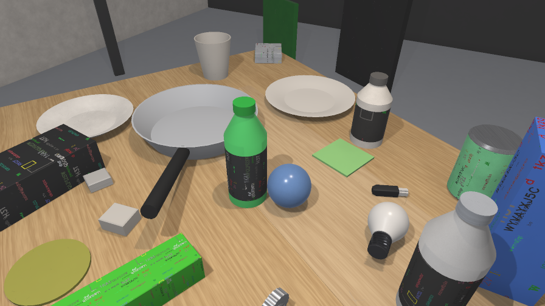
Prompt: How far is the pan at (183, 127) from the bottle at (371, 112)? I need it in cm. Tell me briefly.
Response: ~36.7 cm

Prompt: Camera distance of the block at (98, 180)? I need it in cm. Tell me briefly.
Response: The camera is 55.3 cm from the block at (98, 180).

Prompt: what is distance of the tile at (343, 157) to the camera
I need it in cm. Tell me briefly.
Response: Looks like 62.9 cm.

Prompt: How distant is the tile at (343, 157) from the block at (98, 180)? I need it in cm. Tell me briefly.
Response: Estimated: 41.5 cm.

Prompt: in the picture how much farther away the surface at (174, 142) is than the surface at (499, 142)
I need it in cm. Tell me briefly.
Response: 17.0 cm more distance.

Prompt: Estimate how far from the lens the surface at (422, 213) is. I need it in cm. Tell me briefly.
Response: 52.6 cm.

